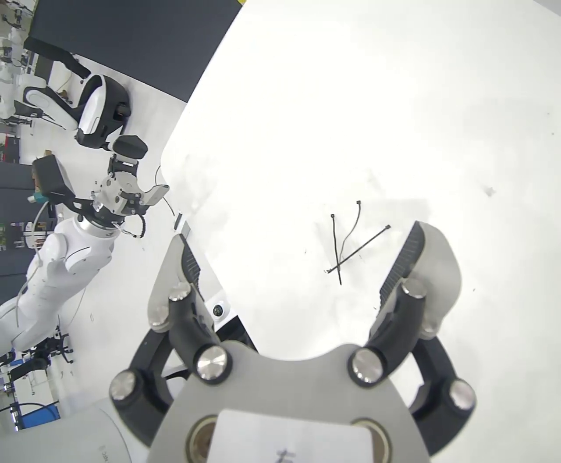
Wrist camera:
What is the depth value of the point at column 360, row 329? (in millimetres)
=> 279
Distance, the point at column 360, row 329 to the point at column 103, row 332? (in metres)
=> 3.283
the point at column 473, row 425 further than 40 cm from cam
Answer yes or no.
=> no
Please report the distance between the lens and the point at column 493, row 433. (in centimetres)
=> 20.0
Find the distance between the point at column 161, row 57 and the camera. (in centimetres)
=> 127.8
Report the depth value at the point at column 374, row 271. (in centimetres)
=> 26.9
